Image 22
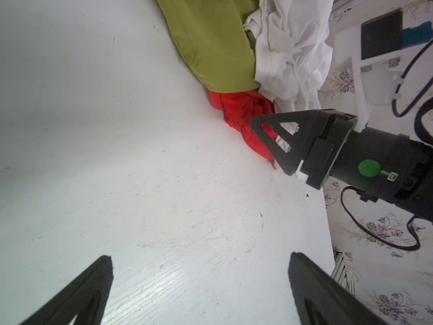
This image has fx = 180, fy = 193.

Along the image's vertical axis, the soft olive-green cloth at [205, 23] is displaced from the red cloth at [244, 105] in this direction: up.
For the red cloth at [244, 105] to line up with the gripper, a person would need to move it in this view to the left.
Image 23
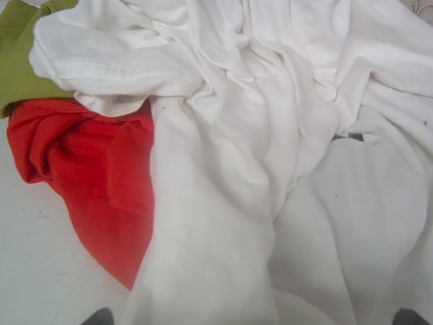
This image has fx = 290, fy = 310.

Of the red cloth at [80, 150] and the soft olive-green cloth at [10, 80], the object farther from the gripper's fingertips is the soft olive-green cloth.
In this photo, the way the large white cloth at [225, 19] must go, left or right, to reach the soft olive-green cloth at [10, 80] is left.
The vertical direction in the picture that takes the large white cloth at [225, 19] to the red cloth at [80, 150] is down.
